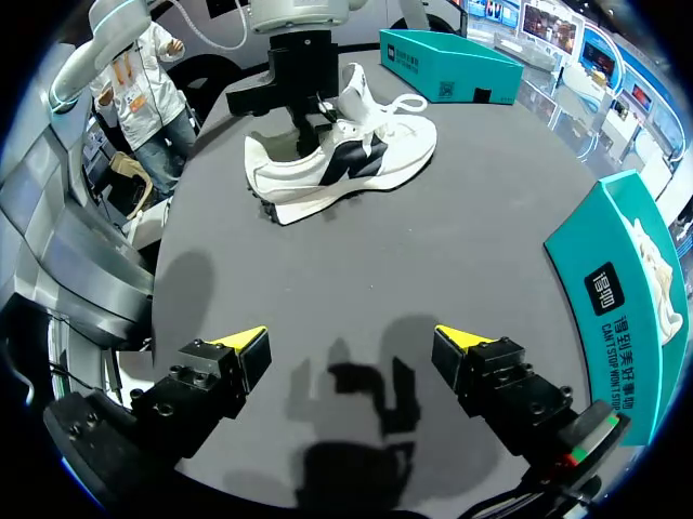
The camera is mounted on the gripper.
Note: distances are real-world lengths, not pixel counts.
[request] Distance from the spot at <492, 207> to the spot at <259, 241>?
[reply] 33.7 cm
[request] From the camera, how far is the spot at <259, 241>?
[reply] 29.8 cm
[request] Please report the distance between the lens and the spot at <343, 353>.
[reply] 22.2 cm
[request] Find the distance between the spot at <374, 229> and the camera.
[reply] 28.9 cm
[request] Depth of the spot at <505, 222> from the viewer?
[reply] 27.5 cm
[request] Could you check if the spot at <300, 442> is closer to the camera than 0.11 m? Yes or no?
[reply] no
